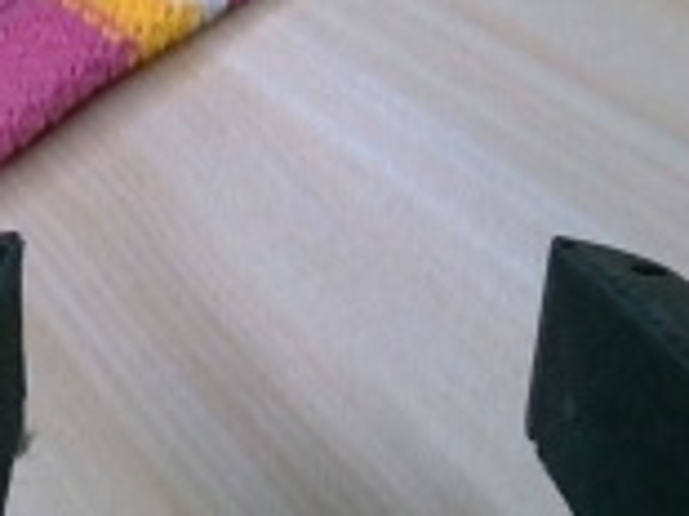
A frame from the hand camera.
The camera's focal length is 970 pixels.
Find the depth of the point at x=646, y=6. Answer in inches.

6.8 inches

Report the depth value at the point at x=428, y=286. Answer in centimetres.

15.0 centimetres

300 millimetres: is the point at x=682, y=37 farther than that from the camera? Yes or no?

no

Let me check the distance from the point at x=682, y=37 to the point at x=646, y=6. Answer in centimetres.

0.8 centimetres

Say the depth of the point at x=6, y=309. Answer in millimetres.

85 millimetres

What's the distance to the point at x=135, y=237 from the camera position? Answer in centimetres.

15.7 centimetres

